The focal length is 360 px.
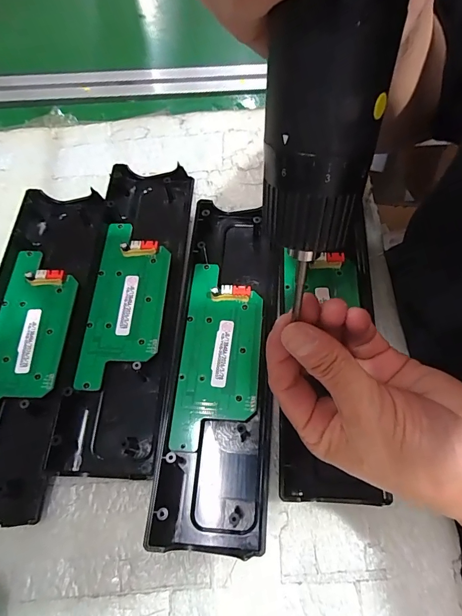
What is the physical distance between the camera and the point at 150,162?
0.350 metres

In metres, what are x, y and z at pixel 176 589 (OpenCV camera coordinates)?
(-0.032, 0.166, 0.199)

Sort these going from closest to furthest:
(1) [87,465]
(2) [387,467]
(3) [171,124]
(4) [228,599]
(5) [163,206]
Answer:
1. (2) [387,467]
2. (4) [228,599]
3. (1) [87,465]
4. (5) [163,206]
5. (3) [171,124]

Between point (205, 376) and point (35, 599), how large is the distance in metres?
0.163

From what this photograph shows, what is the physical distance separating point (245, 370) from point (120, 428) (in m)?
0.093

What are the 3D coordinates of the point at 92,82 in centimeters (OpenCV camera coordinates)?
(-14.9, -24.0, 41.9)

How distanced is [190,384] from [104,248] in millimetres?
134

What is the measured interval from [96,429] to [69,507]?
49mm

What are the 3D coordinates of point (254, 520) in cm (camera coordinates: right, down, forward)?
(1.4, 13.0, 20.7)

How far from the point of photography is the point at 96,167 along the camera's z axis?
1.144 feet

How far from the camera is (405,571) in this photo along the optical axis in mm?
192

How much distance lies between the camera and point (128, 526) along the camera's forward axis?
0.214m

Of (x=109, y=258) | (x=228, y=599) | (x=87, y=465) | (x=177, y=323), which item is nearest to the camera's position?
(x=228, y=599)

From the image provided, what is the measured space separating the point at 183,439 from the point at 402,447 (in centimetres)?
13.7

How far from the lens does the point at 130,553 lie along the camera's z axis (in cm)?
20.7

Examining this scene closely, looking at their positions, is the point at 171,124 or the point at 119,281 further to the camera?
the point at 171,124

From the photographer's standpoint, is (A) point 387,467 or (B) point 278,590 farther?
(B) point 278,590

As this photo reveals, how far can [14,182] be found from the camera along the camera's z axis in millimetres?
348

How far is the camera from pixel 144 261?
0.290 meters

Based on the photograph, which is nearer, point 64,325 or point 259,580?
point 259,580

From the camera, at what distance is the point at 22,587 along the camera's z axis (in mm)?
204

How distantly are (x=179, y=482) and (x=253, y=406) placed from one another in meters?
0.065

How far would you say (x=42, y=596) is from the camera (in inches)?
7.92
